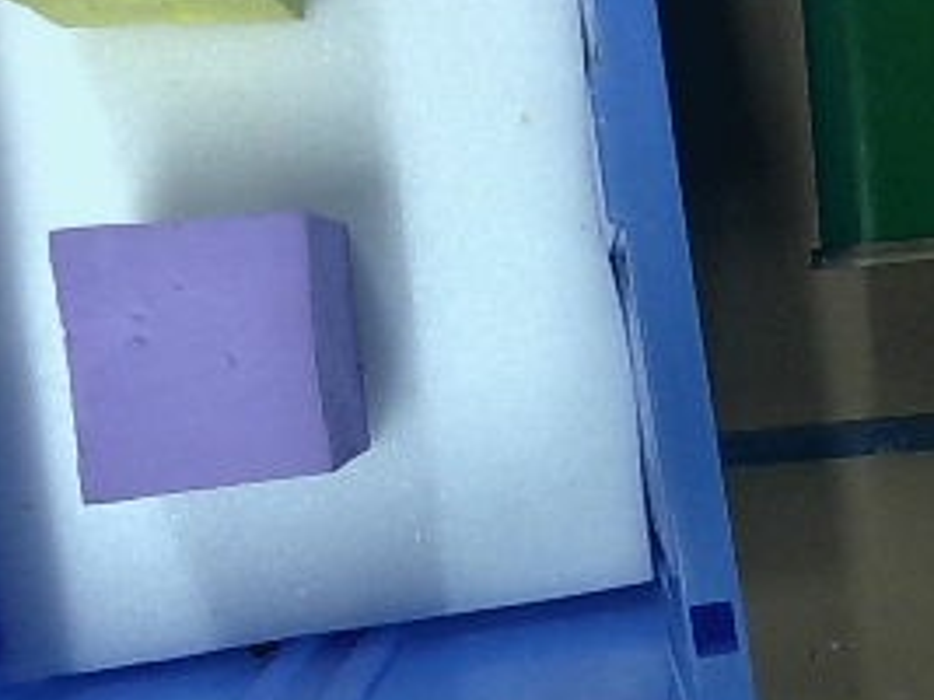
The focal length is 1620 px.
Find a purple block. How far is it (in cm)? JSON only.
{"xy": [211, 330], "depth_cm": 35.8}
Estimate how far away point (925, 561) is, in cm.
44.7
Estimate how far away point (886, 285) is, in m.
0.442
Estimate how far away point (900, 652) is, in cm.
44.9
